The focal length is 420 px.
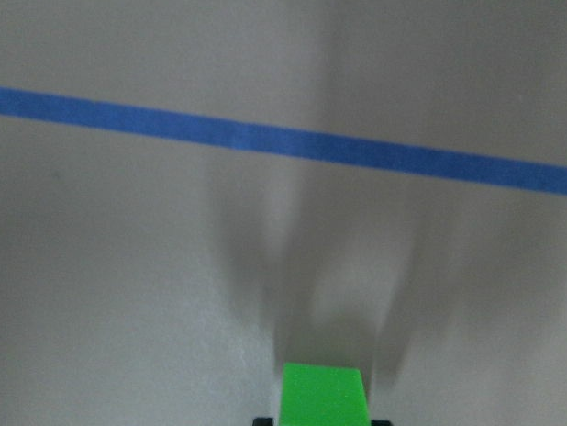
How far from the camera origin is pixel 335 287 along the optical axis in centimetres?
17.9

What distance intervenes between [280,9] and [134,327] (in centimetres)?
14.6

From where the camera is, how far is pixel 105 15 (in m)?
0.166

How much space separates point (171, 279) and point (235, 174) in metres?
0.054

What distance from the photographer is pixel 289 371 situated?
178 millimetres

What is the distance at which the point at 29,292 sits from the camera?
0.189 meters

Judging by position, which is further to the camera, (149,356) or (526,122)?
(149,356)

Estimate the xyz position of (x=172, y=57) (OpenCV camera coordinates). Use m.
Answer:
(-0.044, -0.061, 0.167)

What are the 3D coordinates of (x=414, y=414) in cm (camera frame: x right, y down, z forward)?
(5.7, 8.8, 18.5)

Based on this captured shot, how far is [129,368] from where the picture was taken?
0.192 meters

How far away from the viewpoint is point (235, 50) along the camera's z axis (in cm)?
16.5

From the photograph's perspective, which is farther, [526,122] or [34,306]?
[34,306]

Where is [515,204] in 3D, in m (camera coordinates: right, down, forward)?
(0.092, -0.003, 0.168)

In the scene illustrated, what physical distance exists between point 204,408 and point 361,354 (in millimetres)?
75

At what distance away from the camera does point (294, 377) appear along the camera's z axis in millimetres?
173

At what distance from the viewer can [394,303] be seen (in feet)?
0.584

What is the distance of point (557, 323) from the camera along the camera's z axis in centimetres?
17.5

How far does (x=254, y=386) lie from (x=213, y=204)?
83 mm

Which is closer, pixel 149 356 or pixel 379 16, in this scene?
pixel 379 16

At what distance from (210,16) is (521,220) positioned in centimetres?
14.7

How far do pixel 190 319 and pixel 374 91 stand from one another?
122mm
